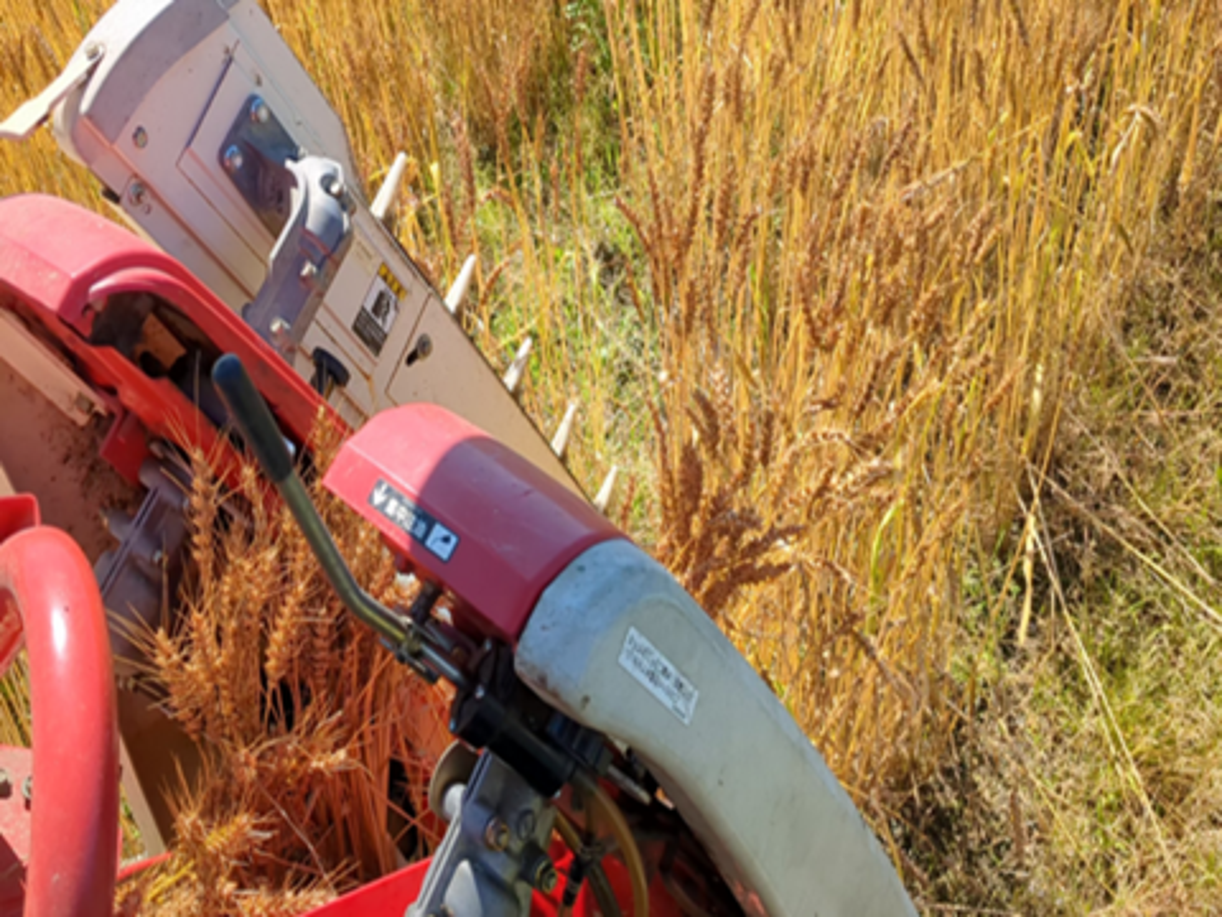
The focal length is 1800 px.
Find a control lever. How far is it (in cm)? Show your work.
Location: (311, 523)
Edge pixels: (212, 368), (459, 689)
Span in pixels = sqrt((459 - 212)**2 + (689 - 368)**2) = 405 px
True span ~ 26.6 cm
Depth = focal length * true span / span in pixels = 1800 * 26.6 / 405 = 118.2 cm
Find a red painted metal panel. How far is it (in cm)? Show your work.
Location: (467, 510)
Edge pixels: (355, 436), (556, 574)
Span in pixels = sqrt((556 - 355)**2 + (574 - 436)**2) = 244 px
True span ~ 17.9 cm
Depth = focal length * true span / span in pixels = 1800 * 17.9 / 244 = 132.0 cm
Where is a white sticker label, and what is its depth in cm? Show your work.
Location: (658, 676)
Edge pixels: (625, 638), (693, 714)
Span in pixels = sqrt((693 - 625)**2 + (714 - 638)**2) = 102 px
True span ~ 7.4 cm
Depth = focal length * true span / span in pixels = 1800 * 7.4 / 102 = 130.6 cm
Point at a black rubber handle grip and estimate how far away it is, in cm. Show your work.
Location: (253, 416)
Edge pixels: (222, 357), (283, 480)
Span in pixels = sqrt((283 - 222)**2 + (480 - 357)**2) = 137 px
True span ~ 8.9 cm
Depth = focal length * true span / span in pixels = 1800 * 8.9 / 137 = 116.9 cm
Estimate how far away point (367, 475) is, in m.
1.36
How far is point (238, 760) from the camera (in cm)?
173.9
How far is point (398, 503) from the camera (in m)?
1.34
